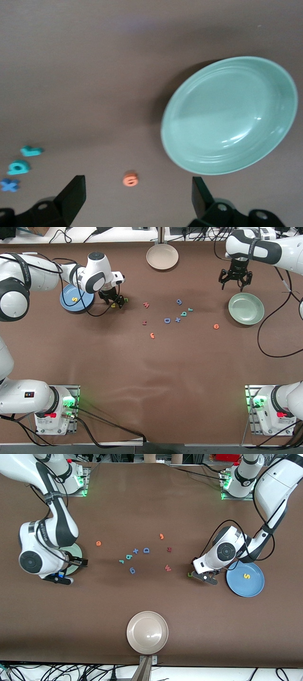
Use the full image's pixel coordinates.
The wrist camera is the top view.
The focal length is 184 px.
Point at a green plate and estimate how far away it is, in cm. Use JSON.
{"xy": [227, 113], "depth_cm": 28.2}
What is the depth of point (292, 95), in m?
0.252
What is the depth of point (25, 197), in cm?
34.7
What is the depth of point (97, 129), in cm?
28.3
